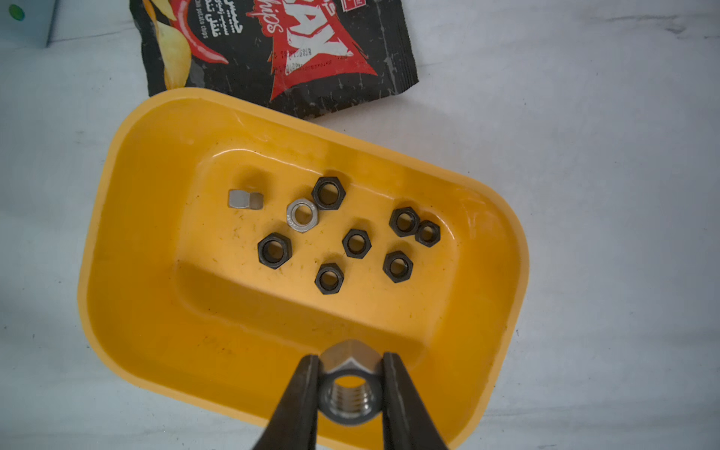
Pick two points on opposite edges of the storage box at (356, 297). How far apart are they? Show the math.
Physical span: about 24.4 cm
Edge pixels: (93, 212), (508, 346)
Span in pixels = sqrt((508 - 93)^2 + (346 - 212)^2) = 436 px
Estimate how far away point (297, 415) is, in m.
0.066
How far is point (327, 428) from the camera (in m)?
0.153
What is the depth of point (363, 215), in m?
0.203
